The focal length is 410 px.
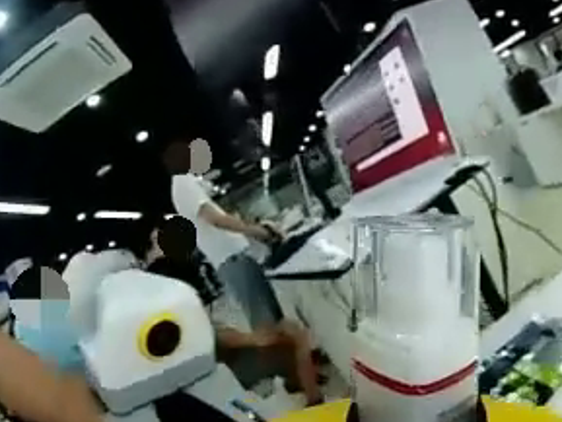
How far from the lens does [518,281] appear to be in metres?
1.97

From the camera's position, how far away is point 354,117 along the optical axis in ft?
2.48

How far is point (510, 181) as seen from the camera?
3.97 m

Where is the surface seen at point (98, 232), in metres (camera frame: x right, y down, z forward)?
(-2.407, 0.244, 4.961)

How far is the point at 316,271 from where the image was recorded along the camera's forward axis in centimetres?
49.1

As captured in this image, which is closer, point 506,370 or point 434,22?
point 506,370

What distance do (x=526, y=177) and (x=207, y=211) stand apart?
323.4 cm

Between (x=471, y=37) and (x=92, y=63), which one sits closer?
(x=92, y=63)

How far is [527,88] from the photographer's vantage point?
3.04 metres

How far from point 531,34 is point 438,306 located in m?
5.64

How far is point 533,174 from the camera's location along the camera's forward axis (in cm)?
355.1

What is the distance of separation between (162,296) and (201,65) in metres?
0.76

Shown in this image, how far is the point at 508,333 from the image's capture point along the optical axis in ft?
1.31

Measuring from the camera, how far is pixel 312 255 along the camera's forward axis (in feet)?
1.98

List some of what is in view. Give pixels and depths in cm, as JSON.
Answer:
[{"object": "pump bottle", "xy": [415, 397], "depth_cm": 8.5}]

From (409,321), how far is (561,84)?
11.781 feet

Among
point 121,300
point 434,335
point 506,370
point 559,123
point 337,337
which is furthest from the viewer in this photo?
point 559,123

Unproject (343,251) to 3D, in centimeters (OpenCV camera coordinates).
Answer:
(7.3, 4.8, 48.2)
